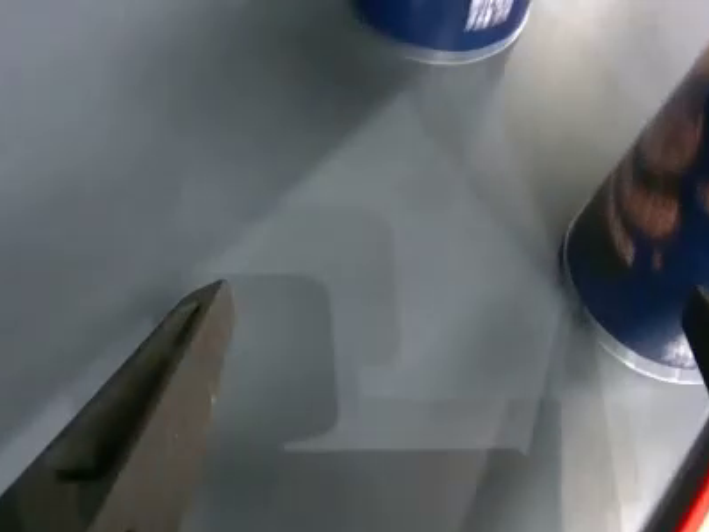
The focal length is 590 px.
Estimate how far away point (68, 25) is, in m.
0.181
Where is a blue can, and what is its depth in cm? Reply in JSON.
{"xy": [448, 32], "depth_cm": 18.1}
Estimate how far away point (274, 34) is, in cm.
18.8
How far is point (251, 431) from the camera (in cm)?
14.1
